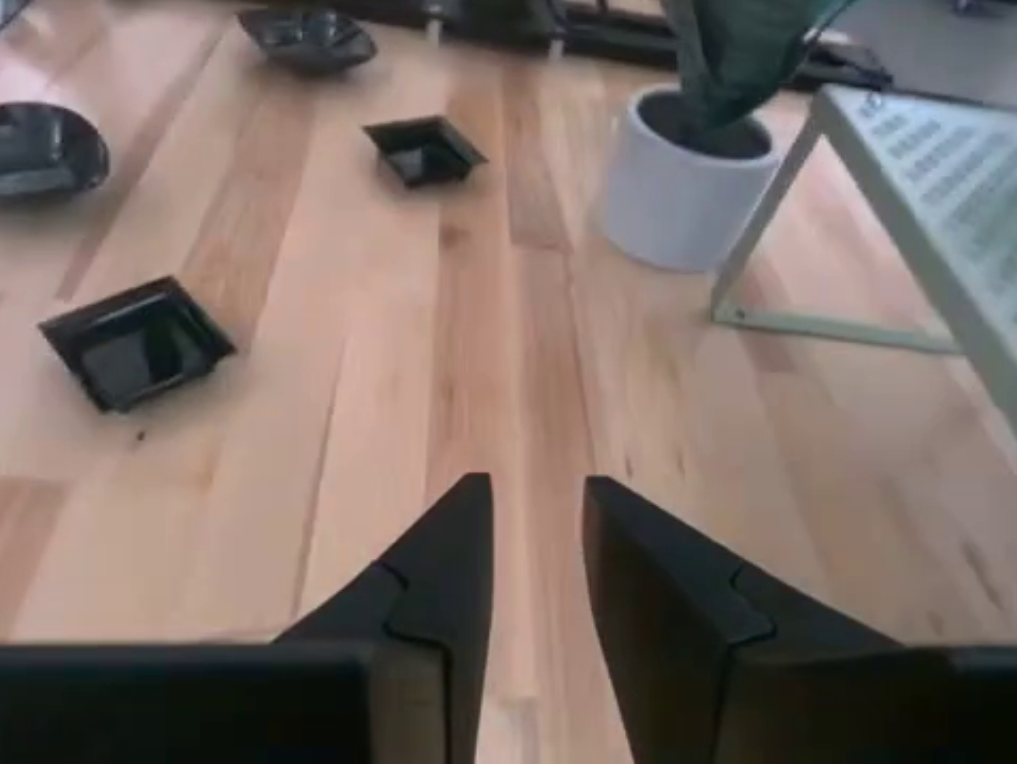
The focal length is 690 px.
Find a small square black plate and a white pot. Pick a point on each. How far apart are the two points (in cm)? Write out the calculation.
Small square black plate: at (139, 341), depth: about 31.2 cm
White pot: at (677, 198), depth: about 39.2 cm
Gap in the image plane: about 28.1 cm
Depth gap = 39.2 - 31.2 = 8.0 cm
Total distance = sqrt(gap in the image plane^2 + depth gap^2) = sqrt(28.1^2 + 8.0^2) = 29.2 cm
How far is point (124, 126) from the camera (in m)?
0.436
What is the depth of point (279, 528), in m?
0.272
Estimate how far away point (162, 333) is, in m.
0.317
